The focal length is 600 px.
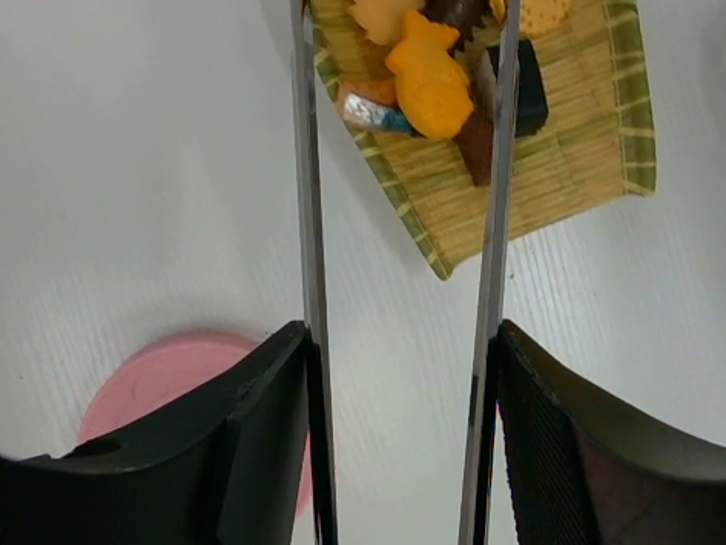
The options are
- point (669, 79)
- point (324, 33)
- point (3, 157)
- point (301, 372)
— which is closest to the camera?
point (301, 372)

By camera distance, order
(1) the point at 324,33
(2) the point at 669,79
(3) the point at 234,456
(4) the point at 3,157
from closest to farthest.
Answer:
1. (3) the point at 234,456
2. (1) the point at 324,33
3. (4) the point at 3,157
4. (2) the point at 669,79

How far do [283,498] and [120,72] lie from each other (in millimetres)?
264

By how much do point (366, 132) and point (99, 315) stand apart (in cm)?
16.9

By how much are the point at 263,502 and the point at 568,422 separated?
51 mm

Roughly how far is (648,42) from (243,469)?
34.2 centimetres

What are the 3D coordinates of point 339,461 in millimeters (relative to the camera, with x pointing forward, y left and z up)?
(340, 13, -106)

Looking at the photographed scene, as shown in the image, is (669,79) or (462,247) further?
(669,79)

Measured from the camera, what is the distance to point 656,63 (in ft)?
1.09

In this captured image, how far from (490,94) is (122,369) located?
227 mm

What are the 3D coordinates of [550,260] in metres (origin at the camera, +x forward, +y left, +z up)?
(0.339, -0.108, 0.007)

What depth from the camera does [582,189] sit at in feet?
1.01

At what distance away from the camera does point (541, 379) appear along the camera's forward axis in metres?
0.10

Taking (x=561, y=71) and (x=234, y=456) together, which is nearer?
(x=234, y=456)

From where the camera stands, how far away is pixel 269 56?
313mm

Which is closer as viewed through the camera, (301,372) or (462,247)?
(301,372)

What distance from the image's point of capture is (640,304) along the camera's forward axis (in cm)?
34.6

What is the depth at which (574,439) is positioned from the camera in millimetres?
77

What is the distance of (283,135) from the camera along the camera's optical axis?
0.32 meters

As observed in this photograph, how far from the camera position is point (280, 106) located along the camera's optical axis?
31.6 cm

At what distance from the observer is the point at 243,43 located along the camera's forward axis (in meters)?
0.31

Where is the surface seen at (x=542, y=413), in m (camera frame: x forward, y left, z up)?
(0.094, -0.029, -0.022)

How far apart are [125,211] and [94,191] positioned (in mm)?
18
